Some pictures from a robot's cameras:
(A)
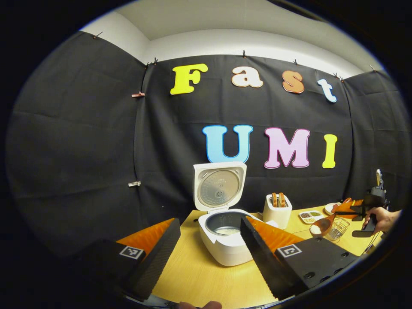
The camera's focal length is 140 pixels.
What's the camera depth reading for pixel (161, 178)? 0.946 m
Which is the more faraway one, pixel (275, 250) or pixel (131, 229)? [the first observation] pixel (131, 229)
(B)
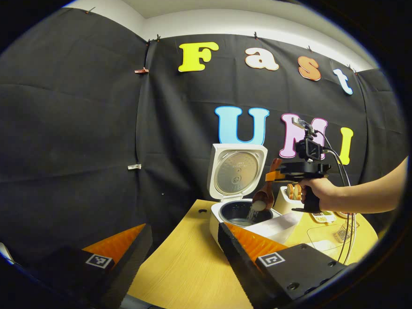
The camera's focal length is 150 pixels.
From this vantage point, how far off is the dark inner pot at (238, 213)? 0.599 m
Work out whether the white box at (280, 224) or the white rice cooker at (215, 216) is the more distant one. the white rice cooker
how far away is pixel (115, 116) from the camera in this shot 0.688 m
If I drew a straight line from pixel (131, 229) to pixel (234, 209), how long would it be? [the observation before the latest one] 0.734 m
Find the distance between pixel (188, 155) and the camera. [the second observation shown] 0.923 m
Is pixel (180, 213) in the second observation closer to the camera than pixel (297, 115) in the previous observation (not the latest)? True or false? false
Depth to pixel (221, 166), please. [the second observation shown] 0.537 m
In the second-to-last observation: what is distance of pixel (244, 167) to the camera 0.570 m
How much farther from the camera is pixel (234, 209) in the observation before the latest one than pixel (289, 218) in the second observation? 0.228 m
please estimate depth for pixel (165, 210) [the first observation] 0.955 m
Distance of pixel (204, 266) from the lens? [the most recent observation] 0.350 m
